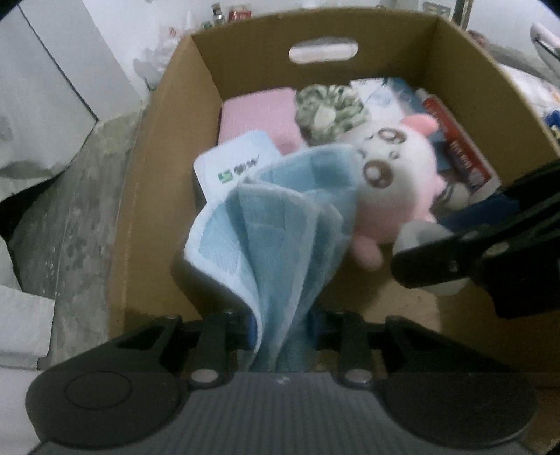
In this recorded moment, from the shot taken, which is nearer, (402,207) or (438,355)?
(438,355)

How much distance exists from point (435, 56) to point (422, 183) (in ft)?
0.658

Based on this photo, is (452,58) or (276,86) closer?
(452,58)

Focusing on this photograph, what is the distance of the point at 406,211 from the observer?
6.04 inches

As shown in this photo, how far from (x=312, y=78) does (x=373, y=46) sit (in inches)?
3.32

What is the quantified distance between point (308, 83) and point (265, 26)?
0.089 meters

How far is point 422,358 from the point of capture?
0.210 ft

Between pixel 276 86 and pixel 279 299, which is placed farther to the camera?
pixel 276 86

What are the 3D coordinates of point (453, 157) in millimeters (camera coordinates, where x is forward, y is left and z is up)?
(215, -171, 82)

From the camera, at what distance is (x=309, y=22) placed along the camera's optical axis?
20.0 cm

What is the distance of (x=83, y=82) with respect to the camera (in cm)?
73.5

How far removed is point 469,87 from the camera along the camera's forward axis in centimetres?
17.7

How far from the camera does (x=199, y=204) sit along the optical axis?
0.594 ft

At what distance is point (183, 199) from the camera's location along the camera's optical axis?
16.2cm

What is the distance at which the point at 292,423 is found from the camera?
0.045 metres

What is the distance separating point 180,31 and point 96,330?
51.48 inches

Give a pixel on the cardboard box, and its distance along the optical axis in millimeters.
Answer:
(164, 147), 145 millimeters

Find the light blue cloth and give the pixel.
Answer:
(277, 224)

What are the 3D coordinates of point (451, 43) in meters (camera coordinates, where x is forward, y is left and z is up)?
(0.173, -0.176, 0.204)
